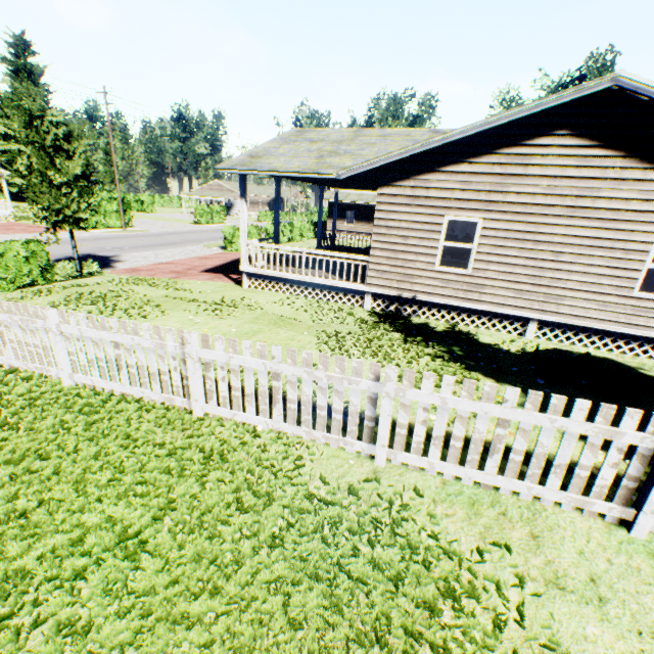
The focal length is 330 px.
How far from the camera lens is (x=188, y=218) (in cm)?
5544

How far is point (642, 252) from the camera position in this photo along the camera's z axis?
825cm

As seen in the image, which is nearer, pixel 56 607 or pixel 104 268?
pixel 56 607

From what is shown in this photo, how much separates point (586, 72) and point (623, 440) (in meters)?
110

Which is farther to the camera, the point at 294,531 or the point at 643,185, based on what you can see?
the point at 643,185

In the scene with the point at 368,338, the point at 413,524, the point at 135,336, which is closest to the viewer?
the point at 413,524

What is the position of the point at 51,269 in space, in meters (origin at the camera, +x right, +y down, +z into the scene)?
(-11.55, -2.42, 13.71)

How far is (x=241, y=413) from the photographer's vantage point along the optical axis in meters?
4.19

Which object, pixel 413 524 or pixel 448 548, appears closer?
pixel 448 548

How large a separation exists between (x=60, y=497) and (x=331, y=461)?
270cm

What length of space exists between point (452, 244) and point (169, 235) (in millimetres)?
30239

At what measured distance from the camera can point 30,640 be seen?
2102 mm

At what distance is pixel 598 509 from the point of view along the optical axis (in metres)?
3.13

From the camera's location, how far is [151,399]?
470cm

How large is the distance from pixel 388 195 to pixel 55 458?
9.69 metres

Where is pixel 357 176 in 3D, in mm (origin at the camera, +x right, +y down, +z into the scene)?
(938, -4689, 10172)

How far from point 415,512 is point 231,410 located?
2463mm

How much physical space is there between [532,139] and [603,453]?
25.7 feet

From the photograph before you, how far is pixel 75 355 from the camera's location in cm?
489

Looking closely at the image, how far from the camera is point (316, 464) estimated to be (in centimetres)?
367

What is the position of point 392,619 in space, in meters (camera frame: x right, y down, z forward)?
(0.46, 2.02, 2.26)

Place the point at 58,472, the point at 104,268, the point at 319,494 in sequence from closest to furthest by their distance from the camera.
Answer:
1. the point at 319,494
2. the point at 58,472
3. the point at 104,268

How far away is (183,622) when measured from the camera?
2.20 meters
